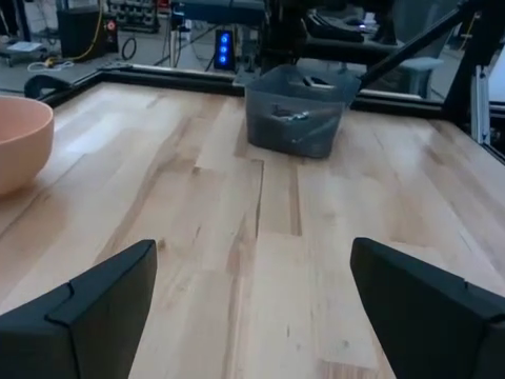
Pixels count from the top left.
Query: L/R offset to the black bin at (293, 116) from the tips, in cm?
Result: Taken left-right from the claw, the black bin at (293, 116) is located 8.1cm to the right.
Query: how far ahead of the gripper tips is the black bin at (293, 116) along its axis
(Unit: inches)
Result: Moving straight along its axis, the tool tip reaches the level of the black bin at (293, 116) after 14.4in.
